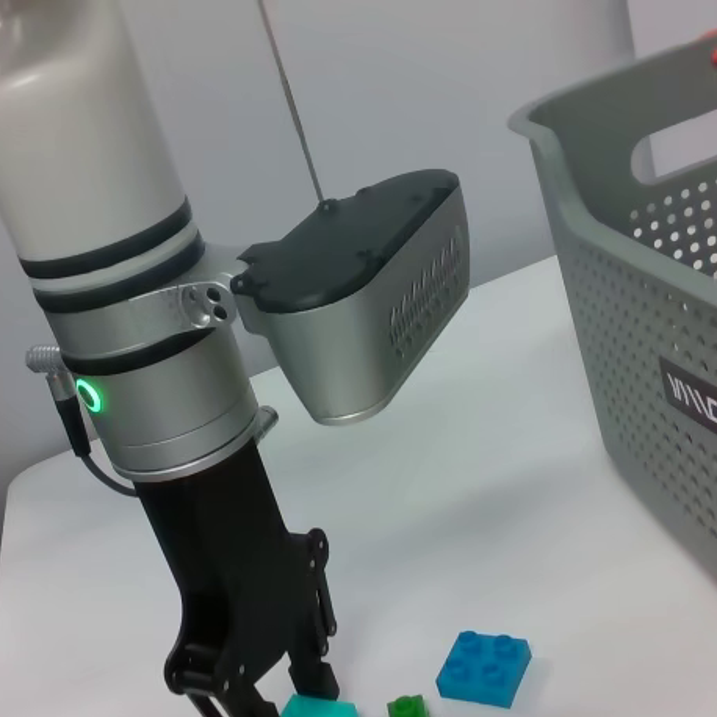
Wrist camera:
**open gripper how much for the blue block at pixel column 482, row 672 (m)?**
0.032m

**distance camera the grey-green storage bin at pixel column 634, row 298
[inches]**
15.2in

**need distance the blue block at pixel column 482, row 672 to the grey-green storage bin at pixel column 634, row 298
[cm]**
16.7cm

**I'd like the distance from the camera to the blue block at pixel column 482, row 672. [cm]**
40.0cm

